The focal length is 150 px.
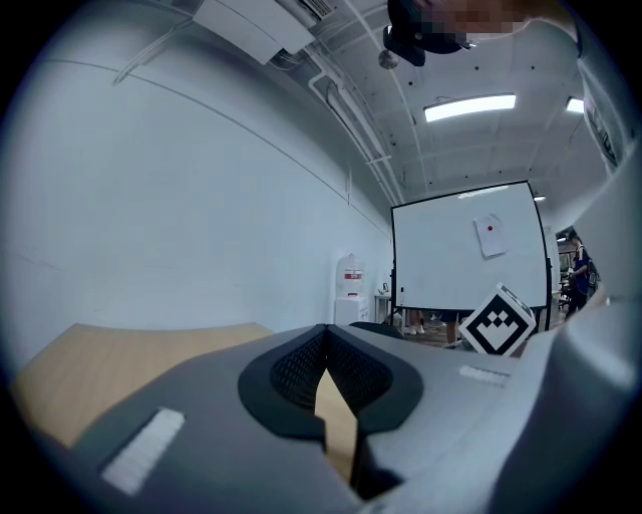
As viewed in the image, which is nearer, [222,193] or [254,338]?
[254,338]

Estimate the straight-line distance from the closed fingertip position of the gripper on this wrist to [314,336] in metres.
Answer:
0.02

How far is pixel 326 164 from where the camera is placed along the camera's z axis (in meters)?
1.59

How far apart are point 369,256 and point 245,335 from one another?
6.763 ft

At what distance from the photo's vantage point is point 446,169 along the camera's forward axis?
261.8 cm

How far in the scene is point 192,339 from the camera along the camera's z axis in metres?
0.48

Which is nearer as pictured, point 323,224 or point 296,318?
point 296,318

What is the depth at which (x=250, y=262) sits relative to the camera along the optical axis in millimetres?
891

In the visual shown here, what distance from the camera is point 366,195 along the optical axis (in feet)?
8.02

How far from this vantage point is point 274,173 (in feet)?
3.42

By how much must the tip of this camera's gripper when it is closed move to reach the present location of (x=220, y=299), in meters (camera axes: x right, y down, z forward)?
(-0.569, 0.197, 0.620)

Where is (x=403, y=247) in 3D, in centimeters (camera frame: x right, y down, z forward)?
(64.8, -5.6, 110.6)

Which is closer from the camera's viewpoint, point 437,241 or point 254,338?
point 254,338

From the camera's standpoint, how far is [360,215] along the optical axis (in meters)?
2.17

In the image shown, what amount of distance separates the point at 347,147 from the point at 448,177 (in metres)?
2.86

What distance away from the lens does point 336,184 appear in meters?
1.73

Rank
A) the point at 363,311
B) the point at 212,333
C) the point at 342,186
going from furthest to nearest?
1. the point at 342,186
2. the point at 363,311
3. the point at 212,333

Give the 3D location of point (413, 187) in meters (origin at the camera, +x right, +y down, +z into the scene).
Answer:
(2.423, -1.770, 3.424)

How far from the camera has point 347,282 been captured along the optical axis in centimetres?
153.5

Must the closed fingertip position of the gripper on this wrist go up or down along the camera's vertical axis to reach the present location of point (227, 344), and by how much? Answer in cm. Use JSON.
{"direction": "down", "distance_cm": 32.9}

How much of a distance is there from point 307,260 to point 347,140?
210.3 cm

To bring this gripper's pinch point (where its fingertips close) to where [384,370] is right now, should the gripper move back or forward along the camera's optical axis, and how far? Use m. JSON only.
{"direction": "back", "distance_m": 0.054}

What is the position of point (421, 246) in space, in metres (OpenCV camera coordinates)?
(0.748, -0.060, 1.008)

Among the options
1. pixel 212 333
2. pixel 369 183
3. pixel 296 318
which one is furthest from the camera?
pixel 369 183

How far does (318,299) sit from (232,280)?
80.4 cm

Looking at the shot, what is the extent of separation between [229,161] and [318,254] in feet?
3.35

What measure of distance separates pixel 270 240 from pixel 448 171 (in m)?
4.17
